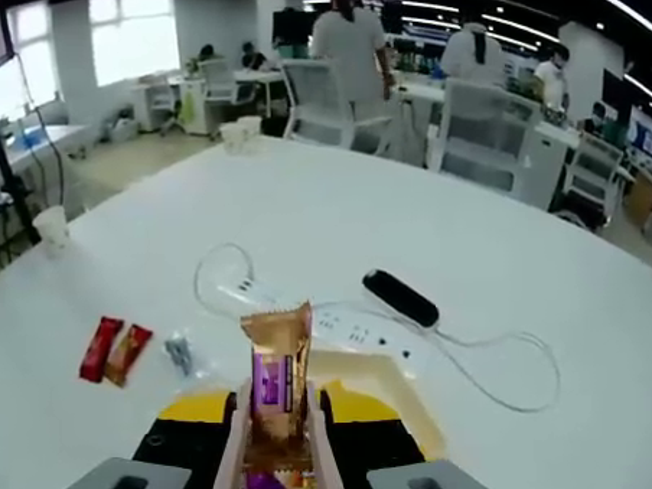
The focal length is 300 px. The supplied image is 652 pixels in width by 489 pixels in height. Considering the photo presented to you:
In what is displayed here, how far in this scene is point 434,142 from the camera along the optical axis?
136.8cm

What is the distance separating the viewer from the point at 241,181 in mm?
687

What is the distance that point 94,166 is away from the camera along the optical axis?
2.872 m

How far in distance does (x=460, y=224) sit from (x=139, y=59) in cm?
527.5

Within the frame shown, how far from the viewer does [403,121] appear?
7.553 feet

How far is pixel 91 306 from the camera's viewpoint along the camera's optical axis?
34.7cm

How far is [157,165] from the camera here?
2.788m

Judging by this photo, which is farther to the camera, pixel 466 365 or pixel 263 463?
pixel 466 365

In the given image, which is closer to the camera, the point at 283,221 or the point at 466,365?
the point at 466,365

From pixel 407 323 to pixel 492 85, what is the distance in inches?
74.56

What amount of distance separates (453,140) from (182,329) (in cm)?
140.7

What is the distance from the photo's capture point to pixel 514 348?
0.343 meters

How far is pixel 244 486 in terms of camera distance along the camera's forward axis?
18.6 cm

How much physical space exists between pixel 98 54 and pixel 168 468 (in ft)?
17.257

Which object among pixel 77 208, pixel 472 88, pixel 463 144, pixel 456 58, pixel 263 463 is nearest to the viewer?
pixel 263 463

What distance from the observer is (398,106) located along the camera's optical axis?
2.183 meters

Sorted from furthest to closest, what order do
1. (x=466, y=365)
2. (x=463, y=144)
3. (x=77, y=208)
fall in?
(x=77, y=208)
(x=463, y=144)
(x=466, y=365)

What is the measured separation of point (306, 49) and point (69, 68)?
3.410 metres

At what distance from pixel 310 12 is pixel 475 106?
2.915 meters

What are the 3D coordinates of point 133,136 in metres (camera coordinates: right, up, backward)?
(-2.863, 1.692, -3.771)

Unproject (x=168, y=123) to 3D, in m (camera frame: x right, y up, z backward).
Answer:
(-2.237, 1.801, -3.774)

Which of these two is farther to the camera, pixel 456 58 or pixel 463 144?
pixel 456 58

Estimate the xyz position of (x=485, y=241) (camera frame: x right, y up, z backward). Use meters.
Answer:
(0.314, 0.007, -0.542)
